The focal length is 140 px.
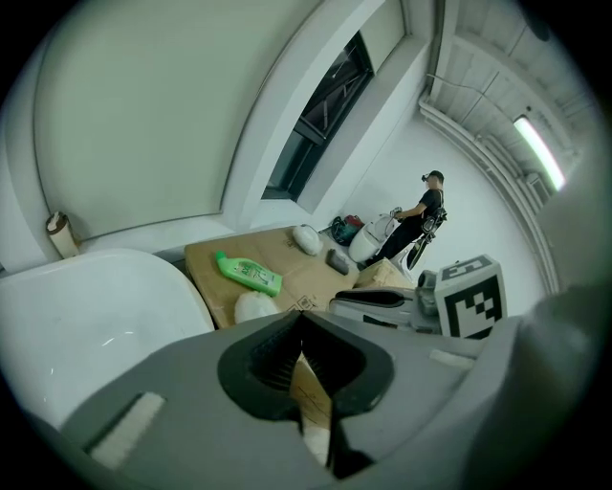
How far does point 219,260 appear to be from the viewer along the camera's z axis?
1.332ft

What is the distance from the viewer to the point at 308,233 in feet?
2.403

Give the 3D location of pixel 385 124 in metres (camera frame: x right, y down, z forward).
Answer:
(0.822, -1.177, 1.094)

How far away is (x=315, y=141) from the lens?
105.8 centimetres

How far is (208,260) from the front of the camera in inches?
16.10

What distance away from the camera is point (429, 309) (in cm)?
11.4

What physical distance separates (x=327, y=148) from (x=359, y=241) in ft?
4.570

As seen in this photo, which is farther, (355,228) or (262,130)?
(355,228)

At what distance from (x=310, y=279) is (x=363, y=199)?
2202mm

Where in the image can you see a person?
[421, 215]

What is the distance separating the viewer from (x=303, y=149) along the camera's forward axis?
4.074 feet

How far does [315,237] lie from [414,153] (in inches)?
95.00

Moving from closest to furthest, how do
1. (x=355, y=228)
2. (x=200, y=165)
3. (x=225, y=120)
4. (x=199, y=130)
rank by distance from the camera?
(x=199, y=130) → (x=225, y=120) → (x=200, y=165) → (x=355, y=228)

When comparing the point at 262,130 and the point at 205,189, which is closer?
the point at 262,130

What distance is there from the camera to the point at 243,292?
0.406 m

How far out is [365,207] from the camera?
2361 mm

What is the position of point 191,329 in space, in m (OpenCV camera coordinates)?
(-0.295, 0.231, 0.290)

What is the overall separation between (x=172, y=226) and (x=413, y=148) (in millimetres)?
2984
